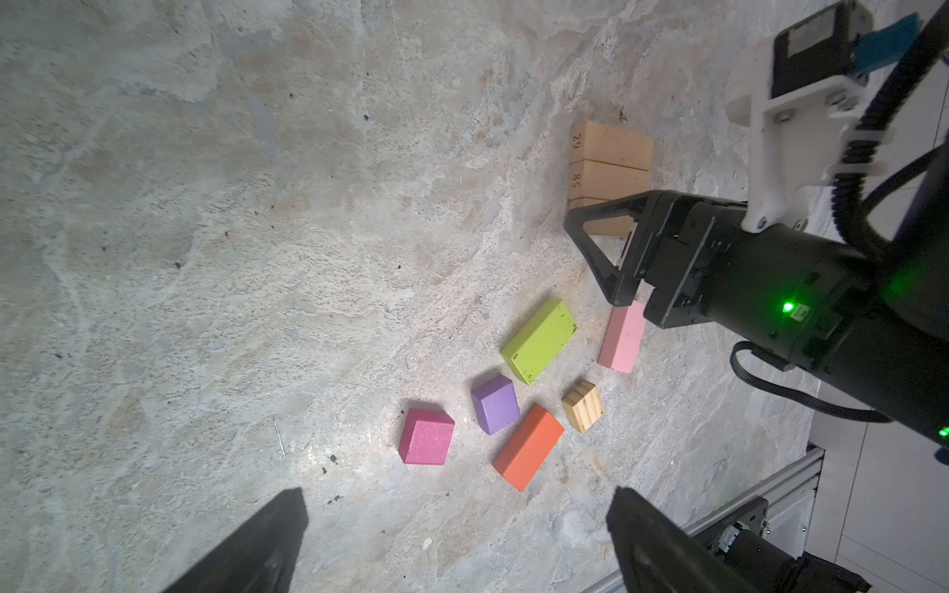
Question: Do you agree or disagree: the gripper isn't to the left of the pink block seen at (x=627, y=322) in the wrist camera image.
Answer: disagree

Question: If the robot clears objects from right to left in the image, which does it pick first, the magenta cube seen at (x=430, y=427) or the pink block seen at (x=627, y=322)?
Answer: the pink block

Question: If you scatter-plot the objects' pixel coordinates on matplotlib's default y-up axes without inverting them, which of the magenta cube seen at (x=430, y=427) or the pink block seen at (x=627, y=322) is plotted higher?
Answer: the magenta cube

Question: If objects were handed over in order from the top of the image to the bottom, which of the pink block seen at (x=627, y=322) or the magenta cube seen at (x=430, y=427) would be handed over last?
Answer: the magenta cube

